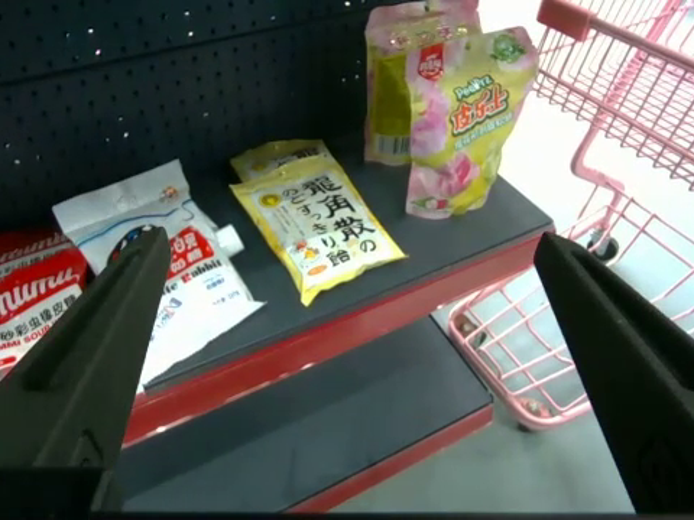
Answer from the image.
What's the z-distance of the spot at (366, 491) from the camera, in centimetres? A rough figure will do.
84 centimetres

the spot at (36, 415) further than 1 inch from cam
Yes

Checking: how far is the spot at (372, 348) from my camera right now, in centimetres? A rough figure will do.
92 centimetres

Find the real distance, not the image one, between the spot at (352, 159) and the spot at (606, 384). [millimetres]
586 millimetres

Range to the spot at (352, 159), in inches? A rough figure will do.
26 inches

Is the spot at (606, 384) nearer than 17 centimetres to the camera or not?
Yes

